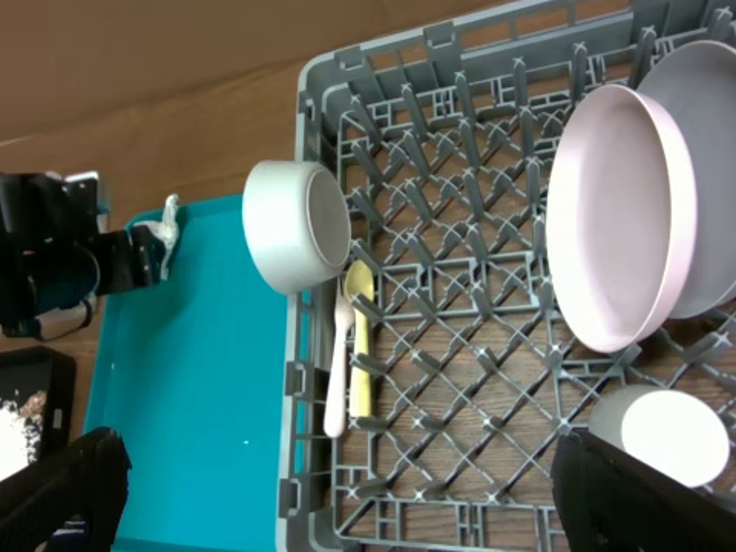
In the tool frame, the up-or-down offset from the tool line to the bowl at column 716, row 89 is 47 mm up.
